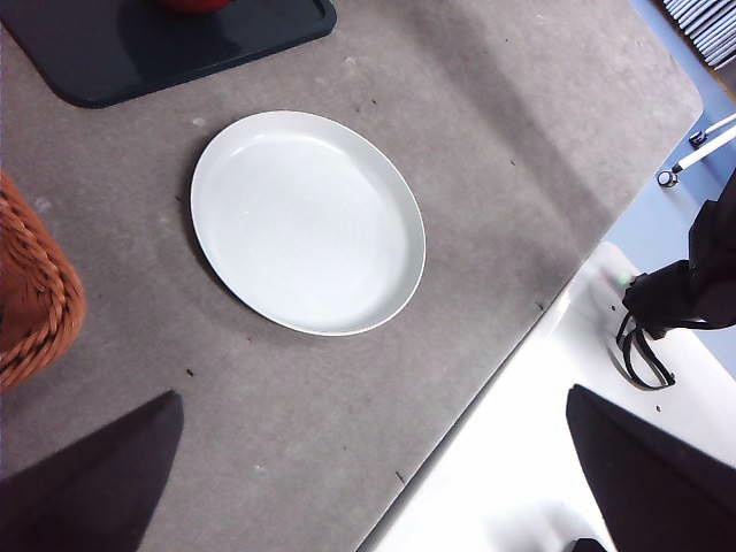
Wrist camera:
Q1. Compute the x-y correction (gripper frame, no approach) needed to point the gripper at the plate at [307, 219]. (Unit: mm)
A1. In the tool frame, pointing the fingers straight at the plate at [307, 219] calls for a shift of 55 mm to the left and 29 mm down.

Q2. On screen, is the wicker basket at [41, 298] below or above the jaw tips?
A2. In the image, the wicker basket at [41, 298] is above the jaw tips.

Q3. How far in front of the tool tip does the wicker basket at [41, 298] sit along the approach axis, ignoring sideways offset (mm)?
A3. 130 mm.

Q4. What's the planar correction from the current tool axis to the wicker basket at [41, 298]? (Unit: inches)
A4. The alignment correction needed for the wicker basket at [41, 298] in the gripper's own frame is 6.4 in to the left and 1.1 in down.

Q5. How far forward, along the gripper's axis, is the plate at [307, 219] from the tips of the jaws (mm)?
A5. 290 mm in the pointing direction.

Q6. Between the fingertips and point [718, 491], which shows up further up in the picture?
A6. The fingertips are further up in the picture.

